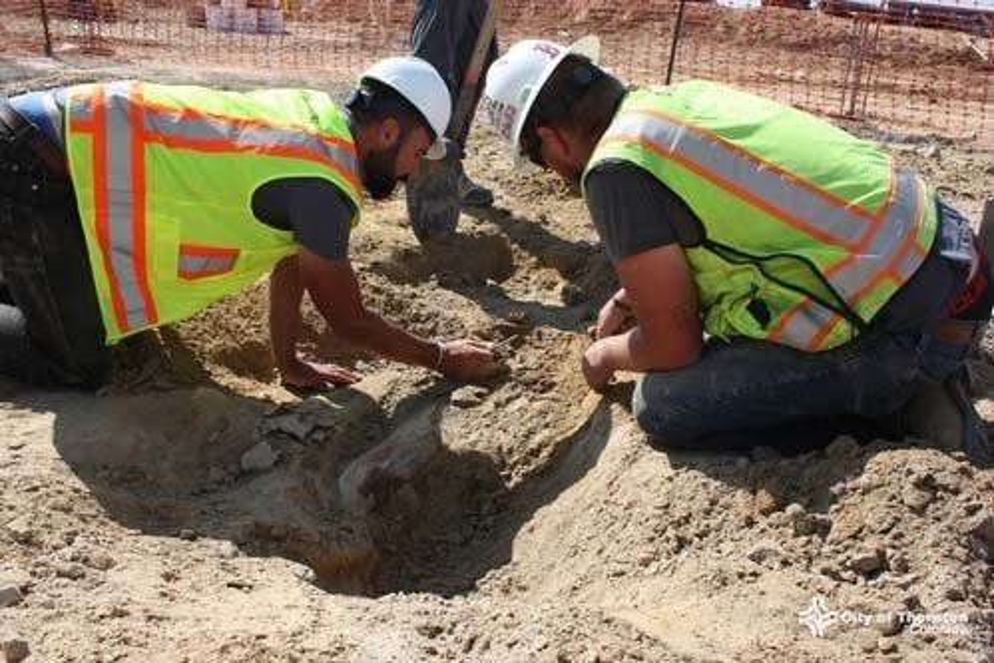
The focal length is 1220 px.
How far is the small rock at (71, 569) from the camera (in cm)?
316.0
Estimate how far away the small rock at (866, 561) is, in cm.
317.4
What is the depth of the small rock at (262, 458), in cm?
409.2
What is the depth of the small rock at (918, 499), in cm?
330.5
